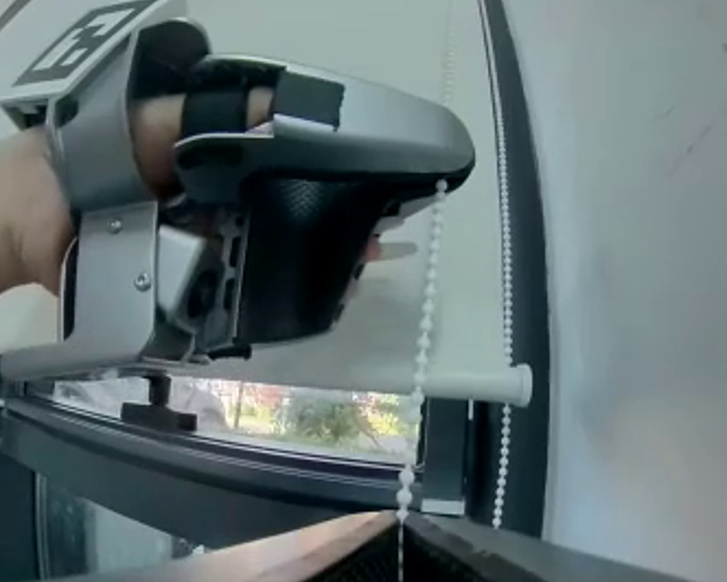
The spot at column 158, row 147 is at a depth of 12.6 cm.
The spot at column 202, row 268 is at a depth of 12.0 cm.
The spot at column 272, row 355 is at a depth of 20.3 cm.
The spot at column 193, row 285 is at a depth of 11.8 cm.
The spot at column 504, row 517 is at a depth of 15.8 cm.
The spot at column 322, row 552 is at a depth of 5.4 cm.
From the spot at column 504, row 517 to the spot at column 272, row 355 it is 17.7 cm.
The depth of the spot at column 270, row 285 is 14.4 cm.
